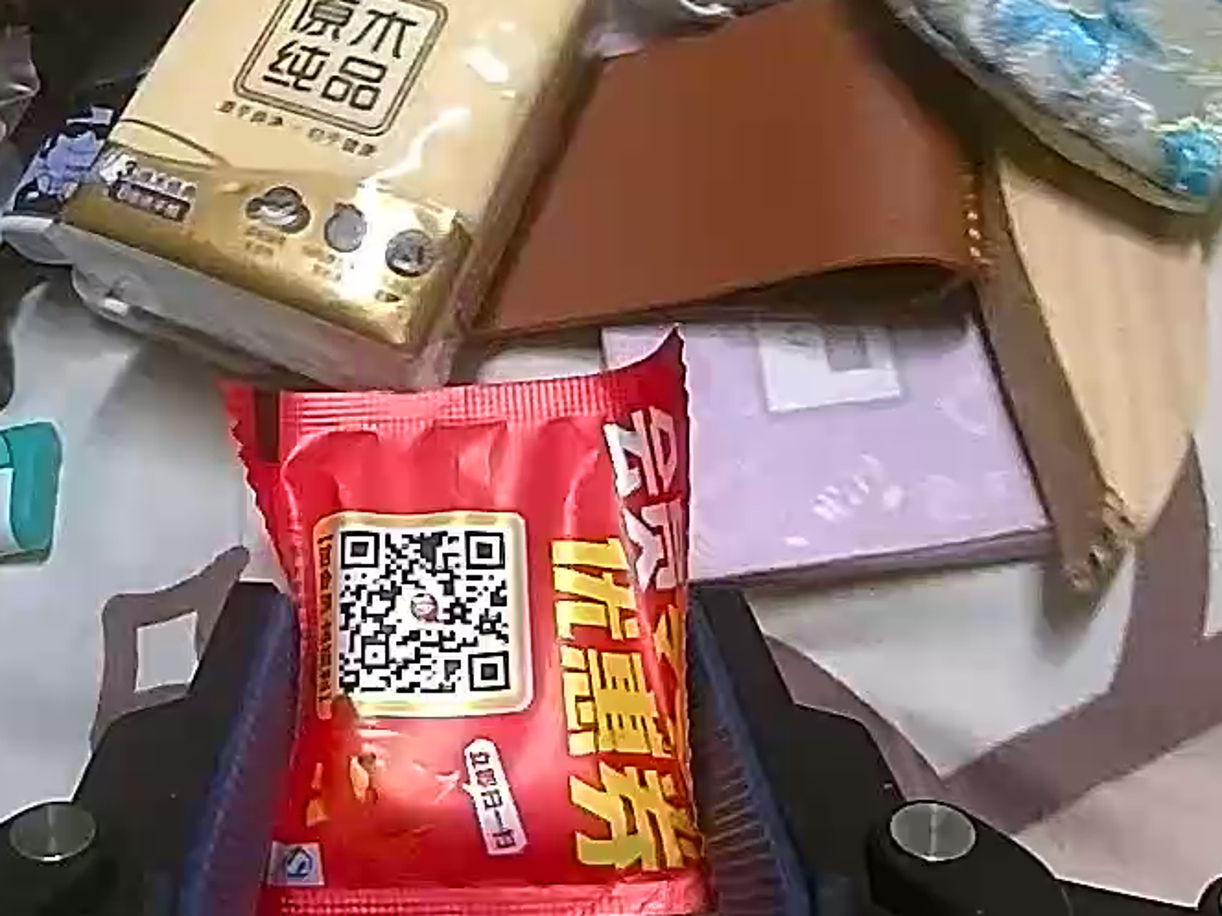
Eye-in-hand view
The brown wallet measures 2.3 inches across.
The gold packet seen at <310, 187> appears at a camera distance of 5.5 inches.
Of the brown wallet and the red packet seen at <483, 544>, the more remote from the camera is the brown wallet.
